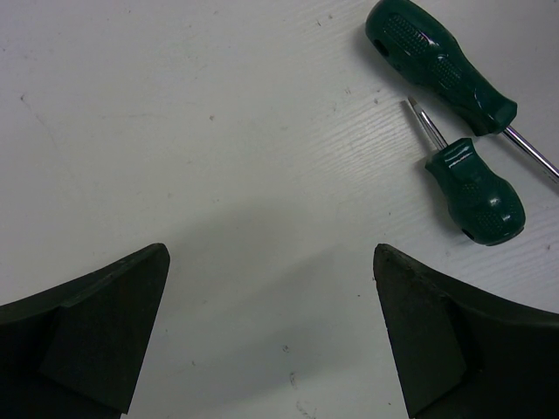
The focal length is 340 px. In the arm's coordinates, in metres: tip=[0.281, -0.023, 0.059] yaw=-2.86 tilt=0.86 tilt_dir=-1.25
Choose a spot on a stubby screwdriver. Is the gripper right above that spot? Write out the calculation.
Stubby screwdriver: at (486, 209)
Where the gripper would land: (278, 238)
Offset right in the picture ≈ 0.111 m
Offset up in the picture ≈ 0.018 m
Picture right, in the arm's axes = (cos(yaw), sin(yaw)) = (cos(-2.86), sin(-2.86)) = (-0.961, -0.278)
Picture up, in the arm's axes = (-sin(yaw), cos(yaw)) = (0.278, -0.961)
Move = offset right · picture right + offset up · picture up = 0.111 · (-0.961, -0.278) + 0.018 · (0.278, -0.961) = (-0.102, -0.048) m
Target = tip + move = (0.281, -0.023) + (-0.102, -0.048) = (0.179, -0.071) m
Distance to move = √((-0.102)² + (-0.048)²) = 0.113 m
Lined up (within 0.02 m)? 0.113 ≥ 0.02, so no
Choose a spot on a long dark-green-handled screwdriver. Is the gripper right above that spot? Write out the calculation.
Long dark-green-handled screwdriver: at (414, 43)
Where the gripper would land: (278, 238)
Offset right in the picture ≈ 0.074 m
Offset up in the picture ≈ 0.104 m
Picture right, in the arm's axes = (cos(yaw), sin(yaw)) = (cos(-2.86), sin(-2.86)) = (-0.961, -0.278)
Picture up, in the arm's axes = (-sin(yaw), cos(yaw)) = (0.278, -0.961)
Move = offset right · picture right + offset up · picture up = 0.074 · (-0.961, -0.278) + 0.104 · (0.278, -0.961) = (-0.042, -0.121) m
Target = tip + move = (0.281, -0.023) + (-0.042, -0.121) = (0.239, -0.144) m
Distance to move = √((-0.042)² + (-0.121)²) = 0.128 m
Lined up (within 0.02 m)? 0.128 ≥ 0.02, so no
